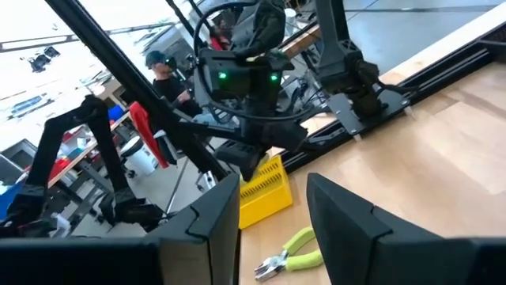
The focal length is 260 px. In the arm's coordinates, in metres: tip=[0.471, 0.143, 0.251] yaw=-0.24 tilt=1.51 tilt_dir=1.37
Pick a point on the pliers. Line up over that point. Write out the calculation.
Pliers: pixel (283, 261)
Where the gripper would land: below the image
Error right in the image ≈ -0.125 m
Error up in the image ≈ 0.188 m
Image right, in the arm's axes = (cos(yaw), sin(yaw)) = (cos(-0.24), sin(-0.24)) = (0.971, -0.238)
Image up, in the arm's axes = (-sin(yaw), cos(yaw)) = (0.238, 0.971)
Move = error right × image right + error up × image up = -0.125 × (0.971, -0.238) + 0.188 × (0.238, 0.971) = (-0.077, 0.212) m
Target = tip + move = (0.471, 0.143) + (-0.077, 0.212) = (0.394, 0.355) m
Length of the move = √((-0.077)² + 0.212²) = 0.226 m
Lined up before the move (within 0.02 m)? 0.226 ≥ 0.02, so no
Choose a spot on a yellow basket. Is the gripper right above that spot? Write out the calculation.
Yellow basket: pixel (267, 204)
Where the gripper would land: below the image
Error right in the image ≈ -0.133 m
Error up in the image ≈ 0.309 m
Image right, in the arm's axes = (cos(yaw), sin(yaw)) = (cos(-0.24), sin(-0.24)) = (0.971, -0.238)
Image up, in the arm's axes = (-sin(yaw), cos(yaw)) = (0.238, 0.971)
Move = error right × image right + error up × image up = -0.133 × (0.971, -0.238) + 0.309 × (0.238, 0.971) = (-0.056, 0.332) m
Target = tip + move = (0.471, 0.143) + (-0.056, 0.332) = (0.415, 0.475) m
Length of the move = √((-0.056)² + 0.332²) = 0.337 m
Lined up (within 0.02 m)? 0.337 ≥ 0.02, so no
